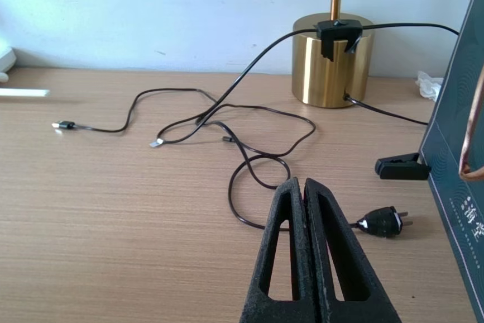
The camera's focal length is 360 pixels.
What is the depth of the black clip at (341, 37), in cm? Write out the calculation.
Actual size ≈ 5.5 cm
Endpoints: (321, 42), (361, 34)
Size in pixels = √((361 − 321)² + (42 − 34)²) = 41 px
Distance from the camera = focal length × actual size / size in pixels = 360 × 5.5 / 41 = 48.3 cm
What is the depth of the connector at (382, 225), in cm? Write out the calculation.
Actual size ≈ 3.1 cm
Endpoints: (375, 209), (388, 237)
Size in pixels = √((388 − 375)² + (237 − 209)²) = 31 px
Distance from the camera = focal length × actual size / size in pixels = 360 × 3.1 / 31 = 36.0 cm
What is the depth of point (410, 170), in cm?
44.1
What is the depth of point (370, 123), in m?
0.538
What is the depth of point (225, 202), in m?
0.421
